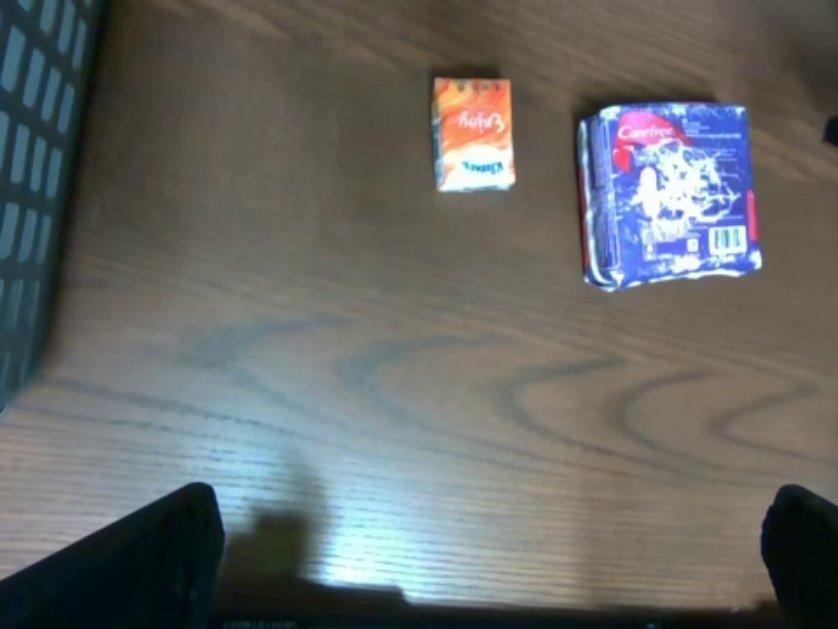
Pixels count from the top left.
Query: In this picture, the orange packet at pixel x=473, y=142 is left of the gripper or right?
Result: Looks like left.
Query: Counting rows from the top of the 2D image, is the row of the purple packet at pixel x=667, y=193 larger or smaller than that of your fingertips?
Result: The row number is smaller for the purple packet at pixel x=667, y=193.
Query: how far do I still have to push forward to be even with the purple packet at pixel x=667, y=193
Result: Still 33cm.
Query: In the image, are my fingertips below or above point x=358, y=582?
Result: The fingertips appear above point x=358, y=582 in the image.
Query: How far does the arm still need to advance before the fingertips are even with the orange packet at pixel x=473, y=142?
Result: The orange packet at pixel x=473, y=142: 33cm.
